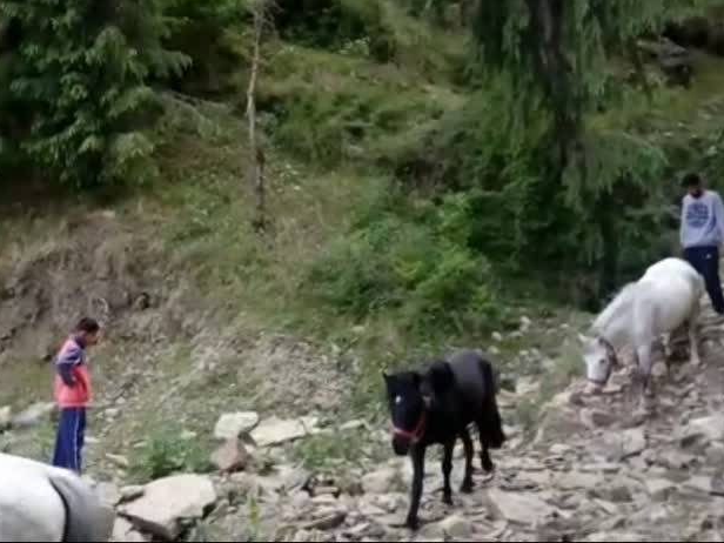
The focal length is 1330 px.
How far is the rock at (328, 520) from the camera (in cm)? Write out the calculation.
Edges: (303, 528), (347, 512)
True size ~ 27.9 cm
Size in pixels = sqrt((347 - 303)**2 + (528 - 512)**2) = 47 px
Depth = focal length * true size / size in pixels = 1330 * 27.9 / 47 = 789.5 cm
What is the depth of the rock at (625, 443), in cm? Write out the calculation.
Edges: (605, 447), (646, 440)
True size ~ 31.1 cm
Size in pixels = sqrt((646 - 605)**2 + (447 - 440)**2) = 42 px
Depth = focal length * true size / size in pixels = 1330 * 31.1 / 42 = 984.8 cm
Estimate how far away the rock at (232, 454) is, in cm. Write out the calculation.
Edges: (210, 456), (250, 456)
True size ~ 30.6 cm
Size in pixels = 250 - 210 = 40 px
Depth = focal length * true size / size in pixels = 1330 * 30.6 / 40 = 1017.5 cm
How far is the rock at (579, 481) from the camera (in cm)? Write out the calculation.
Edges: (556, 480), (603, 480)
True size ~ 30.8 cm
Size in pixels = 603 - 556 = 47 px
Depth = focal length * true size / size in pixels = 1330 * 30.8 / 47 = 871.6 cm
